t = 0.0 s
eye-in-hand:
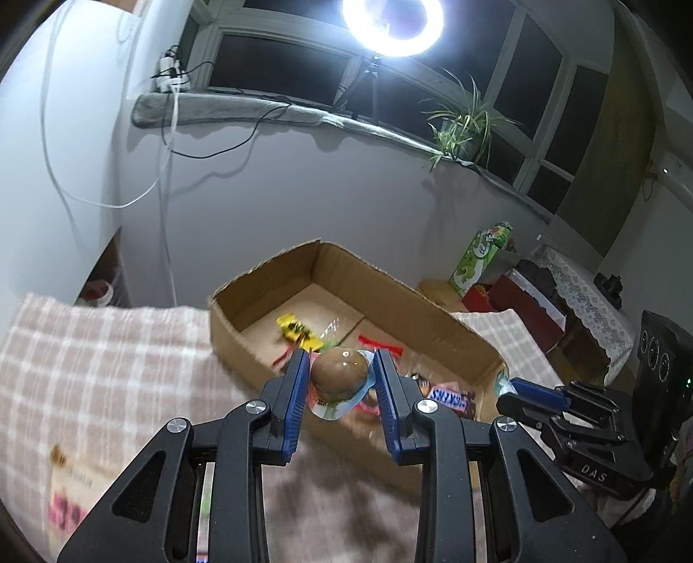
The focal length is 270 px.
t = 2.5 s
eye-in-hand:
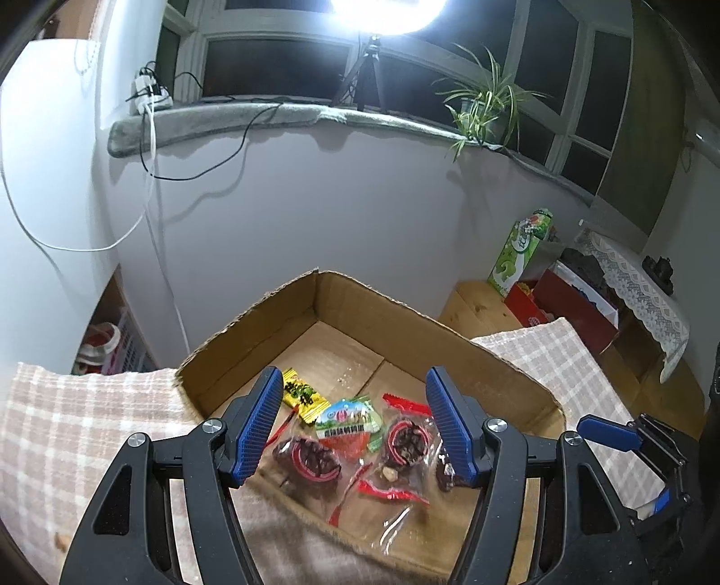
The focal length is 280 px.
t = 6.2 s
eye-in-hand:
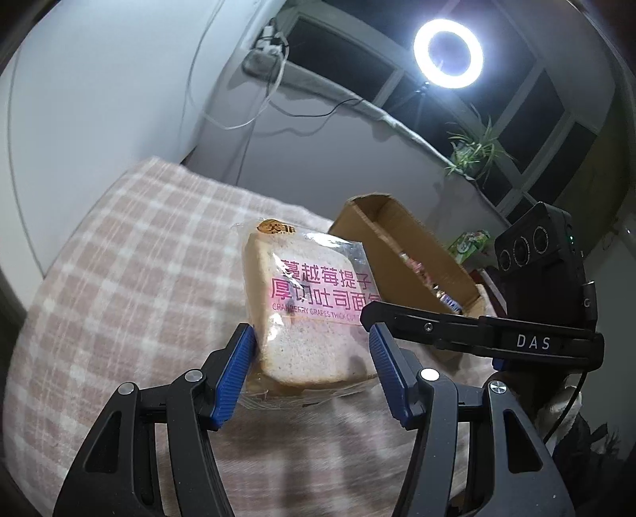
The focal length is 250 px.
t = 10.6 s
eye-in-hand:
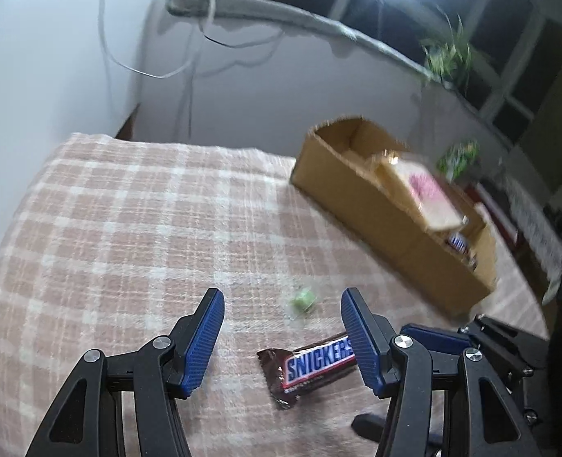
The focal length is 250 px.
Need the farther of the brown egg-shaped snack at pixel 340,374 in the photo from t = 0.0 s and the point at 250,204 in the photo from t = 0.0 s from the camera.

point at 250,204 in the photo from t = 0.0 s

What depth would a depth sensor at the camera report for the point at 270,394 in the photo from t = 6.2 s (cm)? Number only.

9.8

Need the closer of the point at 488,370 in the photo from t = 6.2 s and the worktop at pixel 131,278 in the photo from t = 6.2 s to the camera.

worktop at pixel 131,278 in the photo from t = 6.2 s

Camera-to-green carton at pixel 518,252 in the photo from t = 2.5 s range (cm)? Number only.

77.0

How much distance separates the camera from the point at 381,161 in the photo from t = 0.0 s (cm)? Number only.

60.9

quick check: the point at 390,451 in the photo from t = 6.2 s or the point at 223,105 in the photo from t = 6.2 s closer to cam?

point at 390,451 in the photo from t = 6.2 s

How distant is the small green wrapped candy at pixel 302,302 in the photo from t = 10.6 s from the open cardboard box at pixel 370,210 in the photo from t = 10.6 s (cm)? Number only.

11.1

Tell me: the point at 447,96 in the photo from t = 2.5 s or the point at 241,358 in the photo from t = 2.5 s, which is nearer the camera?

point at 241,358 in the photo from t = 2.5 s

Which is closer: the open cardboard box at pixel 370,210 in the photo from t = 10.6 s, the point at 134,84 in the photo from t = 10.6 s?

open cardboard box at pixel 370,210 in the photo from t = 10.6 s

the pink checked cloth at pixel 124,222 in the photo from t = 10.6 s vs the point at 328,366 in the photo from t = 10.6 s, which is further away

pink checked cloth at pixel 124,222 in the photo from t = 10.6 s

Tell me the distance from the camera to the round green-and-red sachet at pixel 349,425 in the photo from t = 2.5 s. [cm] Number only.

18.6

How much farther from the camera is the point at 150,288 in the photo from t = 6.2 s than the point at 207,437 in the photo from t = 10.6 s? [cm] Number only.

6.5

